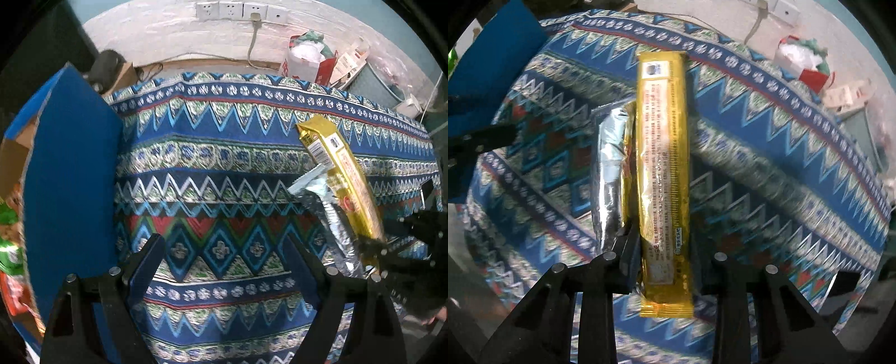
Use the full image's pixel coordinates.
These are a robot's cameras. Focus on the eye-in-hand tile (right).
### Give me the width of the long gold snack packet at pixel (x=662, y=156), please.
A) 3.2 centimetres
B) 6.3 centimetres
A)

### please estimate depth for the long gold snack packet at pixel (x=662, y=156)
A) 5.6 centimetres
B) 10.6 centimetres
B)

